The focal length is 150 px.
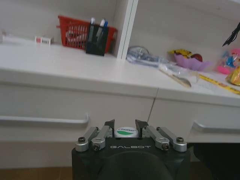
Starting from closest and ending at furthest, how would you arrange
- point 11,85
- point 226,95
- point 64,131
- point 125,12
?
point 11,85
point 64,131
point 226,95
point 125,12

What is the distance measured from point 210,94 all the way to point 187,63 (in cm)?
47.6

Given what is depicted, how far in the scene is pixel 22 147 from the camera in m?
0.79

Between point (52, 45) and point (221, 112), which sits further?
point (52, 45)

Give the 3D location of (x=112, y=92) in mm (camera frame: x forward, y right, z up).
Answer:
(310, -12, -2)

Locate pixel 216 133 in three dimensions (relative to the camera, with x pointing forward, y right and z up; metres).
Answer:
(0.416, 0.283, -0.122)

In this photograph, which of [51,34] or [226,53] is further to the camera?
[226,53]

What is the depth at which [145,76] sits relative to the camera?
40.4cm

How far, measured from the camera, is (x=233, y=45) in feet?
3.28

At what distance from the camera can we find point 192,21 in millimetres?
868

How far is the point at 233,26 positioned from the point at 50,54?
1.13m

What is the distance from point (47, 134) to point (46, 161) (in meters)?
0.65

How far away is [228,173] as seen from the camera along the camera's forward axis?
614 mm

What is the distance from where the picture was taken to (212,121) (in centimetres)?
39.2

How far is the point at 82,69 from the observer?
346 millimetres

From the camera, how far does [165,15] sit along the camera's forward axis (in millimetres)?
822

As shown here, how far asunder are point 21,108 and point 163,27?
2.720 ft
